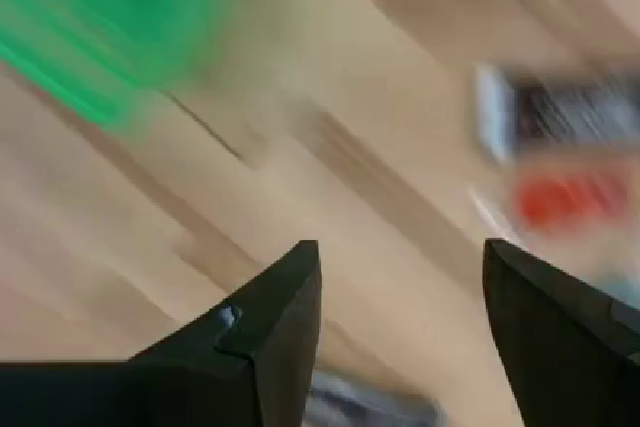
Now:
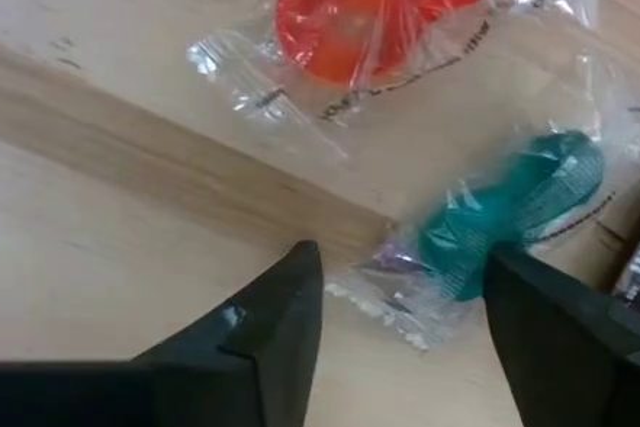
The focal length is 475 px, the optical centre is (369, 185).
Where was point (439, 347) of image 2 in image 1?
hidden
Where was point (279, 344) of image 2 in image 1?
on the gripper
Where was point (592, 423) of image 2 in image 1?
on the gripper
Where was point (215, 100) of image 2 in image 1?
[468, 205]
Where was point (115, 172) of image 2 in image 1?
[407, 222]
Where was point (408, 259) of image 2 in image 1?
hidden
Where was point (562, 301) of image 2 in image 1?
on the gripper
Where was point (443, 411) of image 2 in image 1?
hidden
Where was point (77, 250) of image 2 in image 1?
[371, 251]
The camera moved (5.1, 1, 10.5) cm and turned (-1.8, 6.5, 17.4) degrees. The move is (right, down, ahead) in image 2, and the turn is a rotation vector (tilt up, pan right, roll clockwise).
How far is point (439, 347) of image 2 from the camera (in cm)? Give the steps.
In image 1: hidden, so can't triangulate
Depth by eye ≈ 11.8 cm
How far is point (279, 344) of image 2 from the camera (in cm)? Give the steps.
In image 1: it moves with the camera, so can't triangulate
Depth by eye ≈ 6.8 cm
